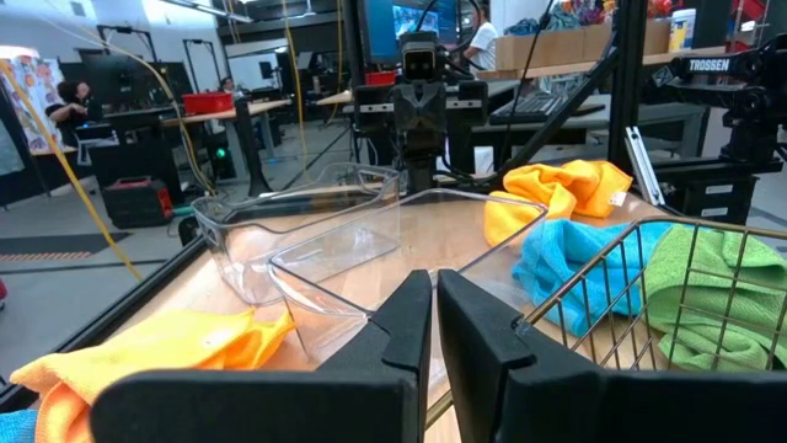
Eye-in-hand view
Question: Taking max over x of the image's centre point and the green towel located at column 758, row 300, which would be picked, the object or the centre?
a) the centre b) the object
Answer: b) the object

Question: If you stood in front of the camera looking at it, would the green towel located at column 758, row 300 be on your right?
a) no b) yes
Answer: a) no

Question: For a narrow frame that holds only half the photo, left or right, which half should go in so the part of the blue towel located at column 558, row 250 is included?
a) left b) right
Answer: b) right

